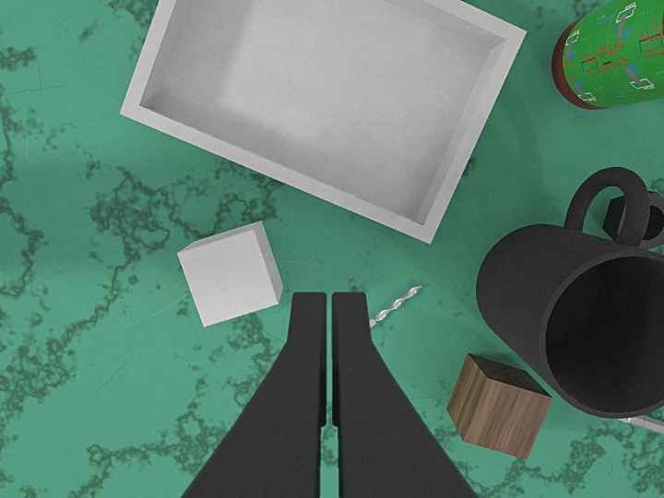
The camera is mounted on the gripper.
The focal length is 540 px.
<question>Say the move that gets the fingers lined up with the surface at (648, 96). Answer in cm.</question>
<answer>15.3 to the right, 2.1 up</answer>
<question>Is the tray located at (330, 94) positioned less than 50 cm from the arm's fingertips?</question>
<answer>Yes.</answer>
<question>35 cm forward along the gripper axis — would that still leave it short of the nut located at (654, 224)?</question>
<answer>No.</answer>
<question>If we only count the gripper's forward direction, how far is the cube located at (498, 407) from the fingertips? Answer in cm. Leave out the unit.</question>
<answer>14.1</answer>
